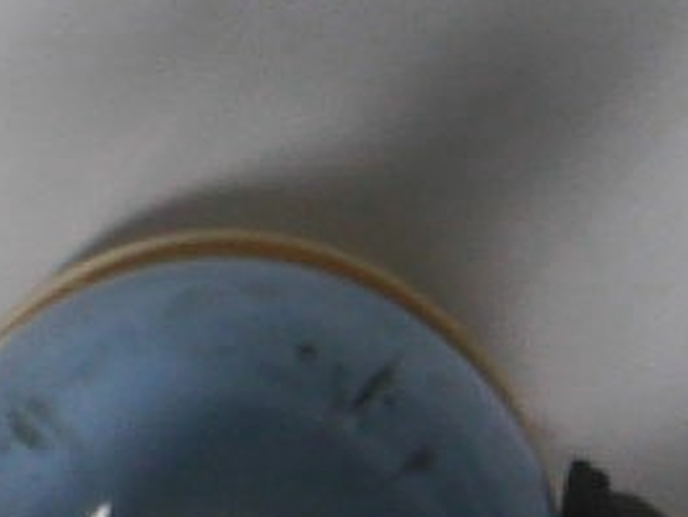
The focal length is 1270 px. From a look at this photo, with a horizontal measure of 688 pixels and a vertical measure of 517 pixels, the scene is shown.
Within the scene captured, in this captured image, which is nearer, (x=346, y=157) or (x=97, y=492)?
(x=97, y=492)

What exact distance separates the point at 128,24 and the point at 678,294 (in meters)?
0.07

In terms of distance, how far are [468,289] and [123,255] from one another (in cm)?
3.7

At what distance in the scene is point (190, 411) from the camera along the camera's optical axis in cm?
9.3

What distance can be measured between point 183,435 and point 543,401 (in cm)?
5.6

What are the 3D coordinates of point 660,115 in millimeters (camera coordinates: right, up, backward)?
(33, 15, -138)

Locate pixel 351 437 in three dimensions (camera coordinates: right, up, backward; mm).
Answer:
(1, -13, -95)

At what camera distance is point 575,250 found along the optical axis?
137 millimetres

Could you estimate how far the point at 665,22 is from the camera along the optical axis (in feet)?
0.45

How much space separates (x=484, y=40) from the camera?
0.14 metres

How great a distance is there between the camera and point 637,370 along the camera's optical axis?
0.14 meters

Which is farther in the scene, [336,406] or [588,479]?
[588,479]

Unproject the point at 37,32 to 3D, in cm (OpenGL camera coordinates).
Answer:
(-3.3, 2.4, -13.4)

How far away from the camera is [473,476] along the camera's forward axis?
99 mm

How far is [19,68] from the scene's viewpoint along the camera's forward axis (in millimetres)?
134

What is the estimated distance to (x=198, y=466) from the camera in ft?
0.30

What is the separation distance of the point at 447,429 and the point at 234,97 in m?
0.05

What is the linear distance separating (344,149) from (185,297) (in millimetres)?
42

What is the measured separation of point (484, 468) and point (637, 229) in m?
0.05

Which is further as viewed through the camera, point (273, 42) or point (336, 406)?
point (273, 42)

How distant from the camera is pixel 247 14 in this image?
0.14 m
